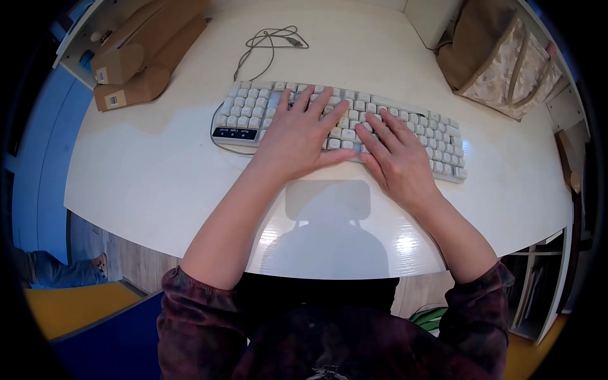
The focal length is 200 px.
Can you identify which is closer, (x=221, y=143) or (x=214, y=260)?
(x=214, y=260)

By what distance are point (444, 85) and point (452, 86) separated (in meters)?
0.019

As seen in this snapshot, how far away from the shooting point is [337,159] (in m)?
0.250

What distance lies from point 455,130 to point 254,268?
0.408 meters

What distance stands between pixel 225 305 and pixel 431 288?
1200 millimetres

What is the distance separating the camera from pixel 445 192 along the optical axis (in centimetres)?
27.0

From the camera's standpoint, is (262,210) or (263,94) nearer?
(262,210)

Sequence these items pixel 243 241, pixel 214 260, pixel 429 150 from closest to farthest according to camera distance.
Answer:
pixel 214 260
pixel 243 241
pixel 429 150

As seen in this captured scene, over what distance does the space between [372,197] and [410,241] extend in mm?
91

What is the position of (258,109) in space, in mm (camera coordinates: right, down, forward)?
(-64, -119, 280)

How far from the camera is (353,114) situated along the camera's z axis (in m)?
0.273

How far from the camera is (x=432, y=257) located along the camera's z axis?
0.790 feet

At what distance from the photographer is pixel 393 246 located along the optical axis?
0.251 m

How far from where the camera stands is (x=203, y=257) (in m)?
0.206

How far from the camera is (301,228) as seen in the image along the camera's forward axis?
0.864ft

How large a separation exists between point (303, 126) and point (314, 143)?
0.026 m

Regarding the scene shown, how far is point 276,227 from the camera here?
26.5 centimetres

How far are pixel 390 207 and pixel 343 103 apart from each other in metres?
0.167

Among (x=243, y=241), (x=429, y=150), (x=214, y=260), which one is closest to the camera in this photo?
(x=214, y=260)

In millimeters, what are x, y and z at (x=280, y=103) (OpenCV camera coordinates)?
(-28, -119, 264)

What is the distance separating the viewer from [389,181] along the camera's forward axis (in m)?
0.234

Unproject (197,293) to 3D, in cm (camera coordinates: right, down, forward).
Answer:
(-12.4, 12.9, 18.5)

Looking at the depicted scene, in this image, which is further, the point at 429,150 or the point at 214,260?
the point at 429,150
